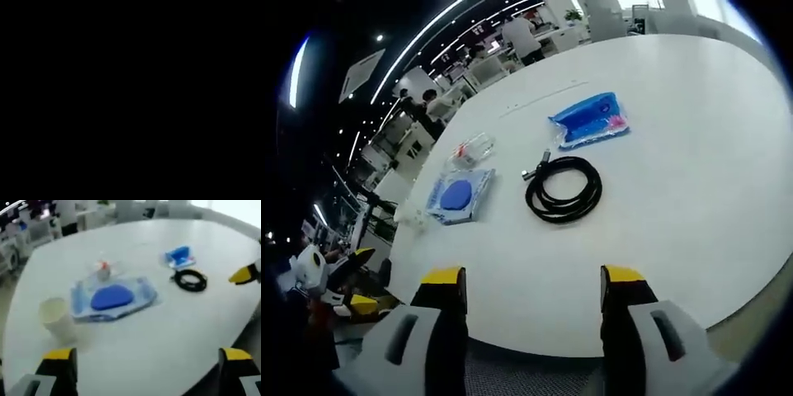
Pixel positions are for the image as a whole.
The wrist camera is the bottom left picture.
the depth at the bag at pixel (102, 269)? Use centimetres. Approximately 37.3 centimetres
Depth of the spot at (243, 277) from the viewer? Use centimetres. Approximately 18.5 centimetres
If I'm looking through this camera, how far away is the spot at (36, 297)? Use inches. Approximately 14.6 inches
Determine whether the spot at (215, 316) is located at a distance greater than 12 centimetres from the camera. Yes
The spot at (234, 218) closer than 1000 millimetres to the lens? No
